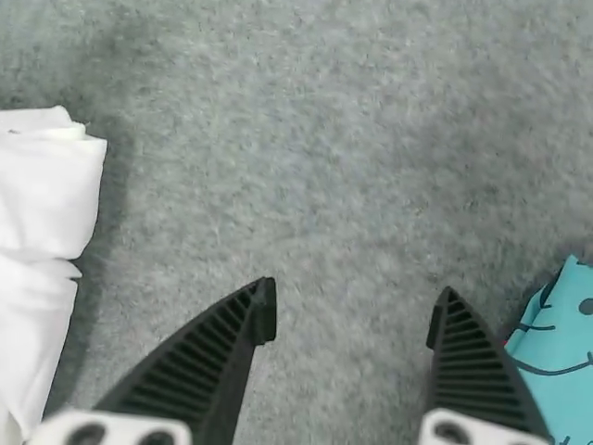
Please tell me whether point (465,245) or point (242,302) is farther from the camera.
point (465,245)
Please tell me whether point (564,303) or point (570,199) is farther from the camera.
point (570,199)
Find the distance between point (166,296) and the camera. I need it in centimeters.
26.6 cm
Please determine how far apart point (242,302) and point (113,82) are. I need it in centimeters.
20.7 cm
Camera distance of point (551,413)? I need it in centimeters.
23.9 cm
What's the camera depth reading for point (113,82)? I need it in centimeters.
26.3 cm
So how far is point (570,199) from point (564,303)? I need it in centimeters.
7.7 cm
